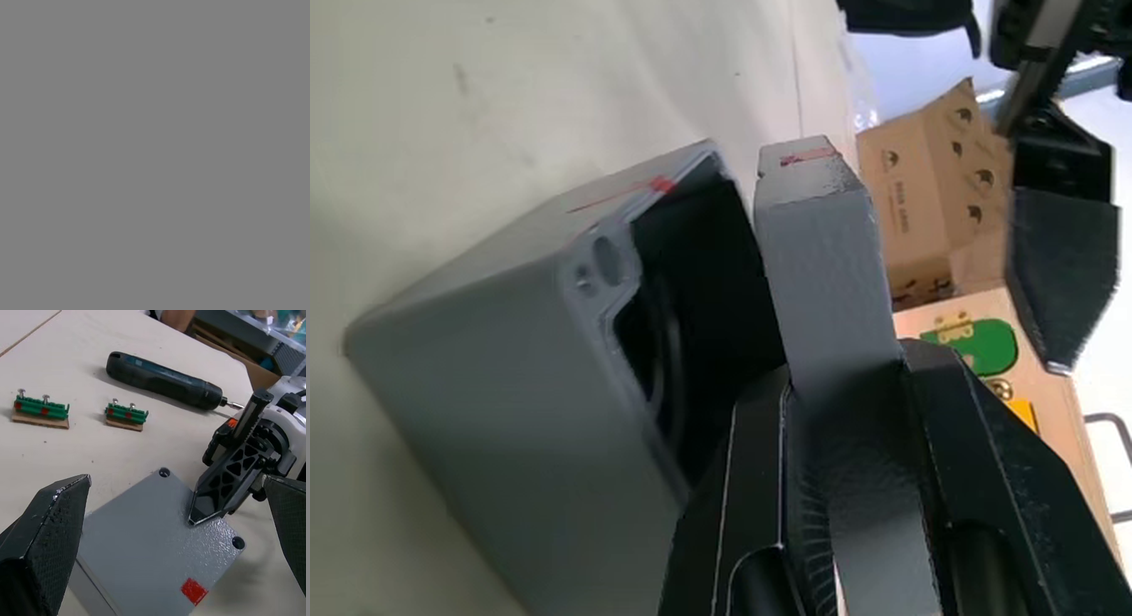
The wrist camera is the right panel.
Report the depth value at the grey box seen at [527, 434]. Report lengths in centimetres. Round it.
about 10 centimetres
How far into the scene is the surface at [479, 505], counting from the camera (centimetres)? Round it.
about 11 centimetres
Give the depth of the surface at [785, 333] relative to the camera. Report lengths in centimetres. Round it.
about 9 centimetres
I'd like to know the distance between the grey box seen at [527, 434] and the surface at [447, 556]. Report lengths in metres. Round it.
about 0.03 metres
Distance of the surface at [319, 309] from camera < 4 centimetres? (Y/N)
N
